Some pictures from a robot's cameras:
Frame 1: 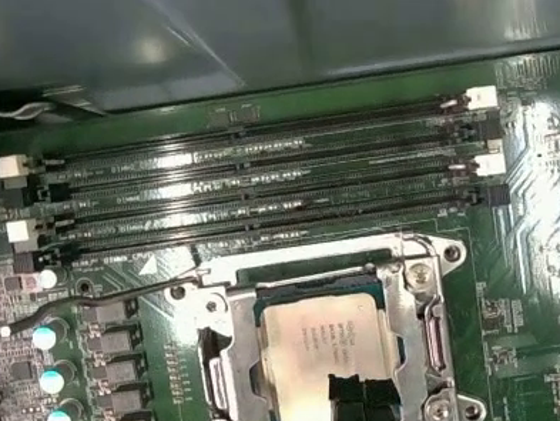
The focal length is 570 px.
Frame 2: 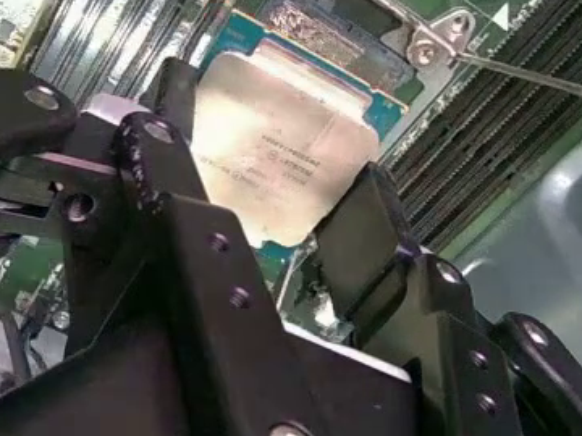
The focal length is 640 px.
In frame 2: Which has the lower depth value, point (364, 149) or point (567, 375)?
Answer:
point (567, 375)
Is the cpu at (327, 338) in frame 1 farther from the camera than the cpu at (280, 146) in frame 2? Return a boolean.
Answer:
true
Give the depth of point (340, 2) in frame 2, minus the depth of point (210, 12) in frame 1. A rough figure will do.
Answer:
90 mm
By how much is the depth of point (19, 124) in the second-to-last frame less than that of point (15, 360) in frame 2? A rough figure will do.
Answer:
34 mm
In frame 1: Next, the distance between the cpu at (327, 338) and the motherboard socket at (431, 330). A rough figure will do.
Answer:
35 mm
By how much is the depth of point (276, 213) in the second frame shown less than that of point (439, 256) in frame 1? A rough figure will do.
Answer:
36 mm
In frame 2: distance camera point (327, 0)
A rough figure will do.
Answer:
189 mm
